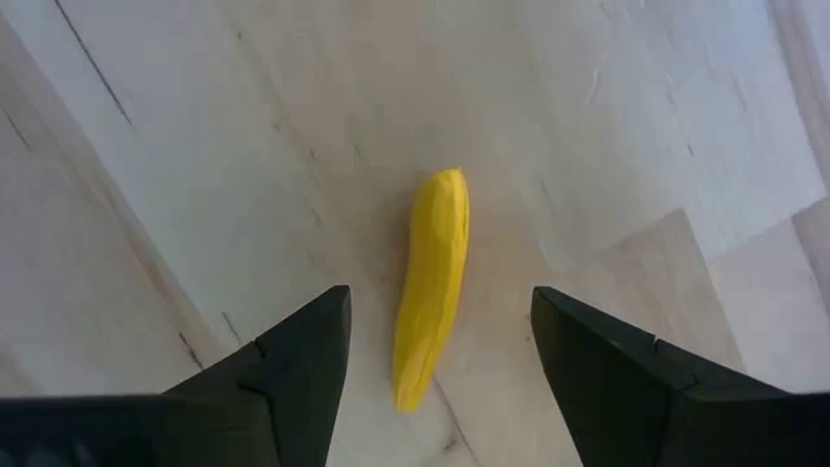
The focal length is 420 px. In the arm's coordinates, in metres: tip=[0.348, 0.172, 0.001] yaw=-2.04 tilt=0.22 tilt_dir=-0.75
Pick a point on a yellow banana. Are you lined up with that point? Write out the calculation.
Yellow banana: at (438, 214)
Spot straight below the gripper: (453, 304)
Gap right in the image ~ -0.004 m
Gap up in the image ~ 0.024 m
Image right, in the arm's axes = (cos(yaw), sin(yaw)) = (cos(-2.04), sin(-2.04)) = (-0.452, -0.892)
Image up, in the arm's axes = (-sin(yaw), cos(yaw)) = (0.892, -0.452)
Move = gap right * image right + gap up * image up = -0.004 * (-0.452, -0.892) + 0.024 * (0.892, -0.452) = (0.023, -0.007) m
New position = tip + move = (0.348, 0.172) + (0.023, -0.007) = (0.371, 0.165) m
Length of the move = sqrt(0.023**2 + (-0.007)**2) = 0.024 m
Lined up (within 0.02 m)? 0.024 >= 0.02, so no
